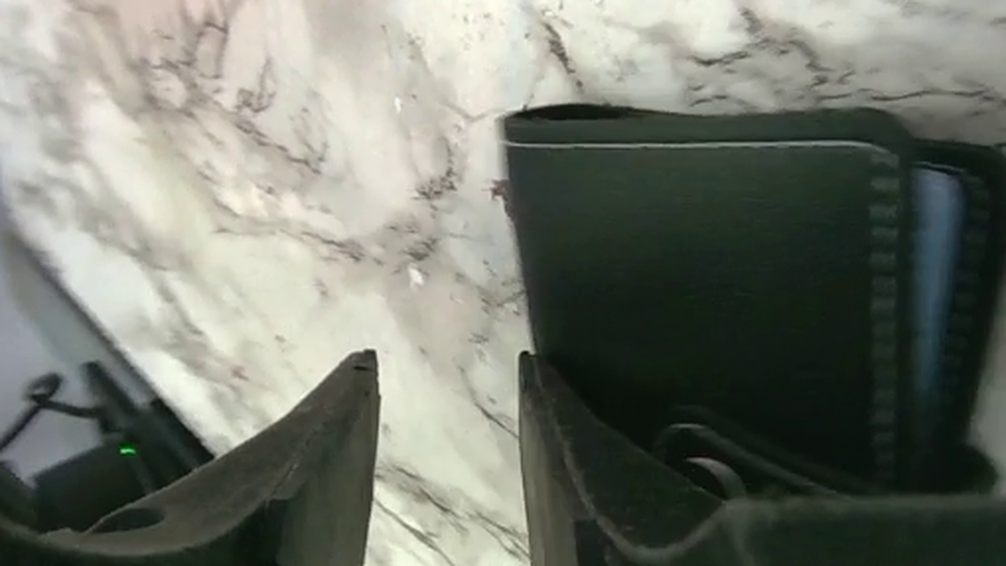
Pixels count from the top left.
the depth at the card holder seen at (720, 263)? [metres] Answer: 0.104 metres
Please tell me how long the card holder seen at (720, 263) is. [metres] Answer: 0.068 metres
